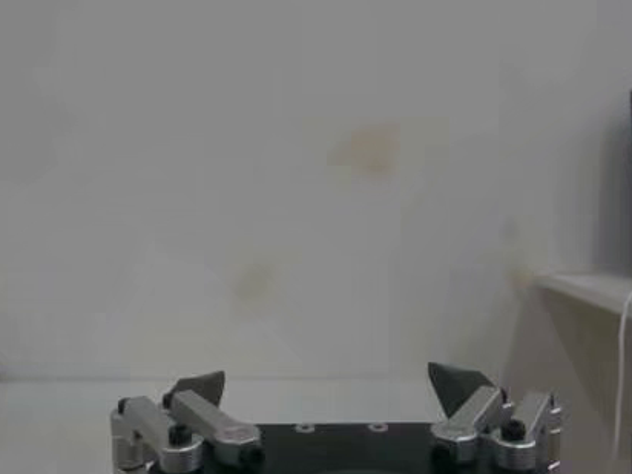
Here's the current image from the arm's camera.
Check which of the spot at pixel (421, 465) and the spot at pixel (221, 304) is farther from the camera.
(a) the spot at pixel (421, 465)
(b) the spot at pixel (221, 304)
(b)
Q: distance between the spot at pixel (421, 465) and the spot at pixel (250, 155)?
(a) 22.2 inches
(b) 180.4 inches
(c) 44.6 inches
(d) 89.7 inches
(a)
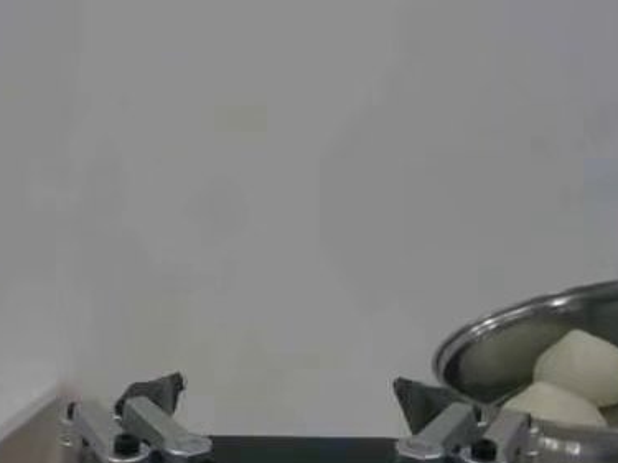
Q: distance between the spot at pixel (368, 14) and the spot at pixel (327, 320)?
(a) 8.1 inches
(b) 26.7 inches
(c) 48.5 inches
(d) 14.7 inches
(d)
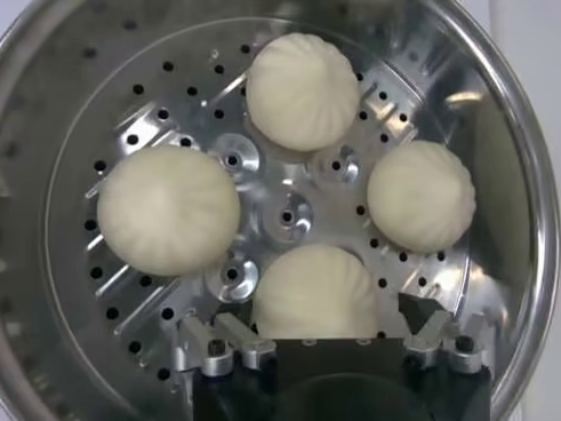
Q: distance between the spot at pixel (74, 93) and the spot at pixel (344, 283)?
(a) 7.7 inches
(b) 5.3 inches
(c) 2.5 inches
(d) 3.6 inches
(a)
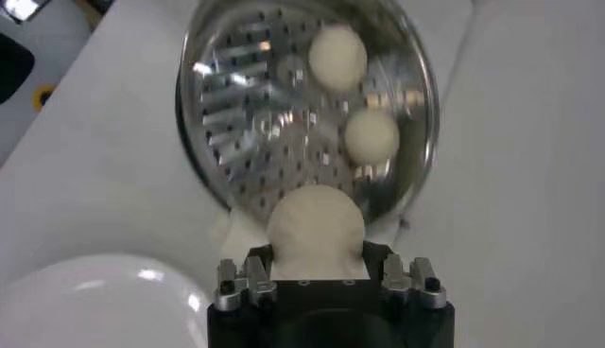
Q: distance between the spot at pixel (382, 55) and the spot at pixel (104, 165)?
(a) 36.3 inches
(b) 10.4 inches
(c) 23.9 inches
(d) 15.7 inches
(d)
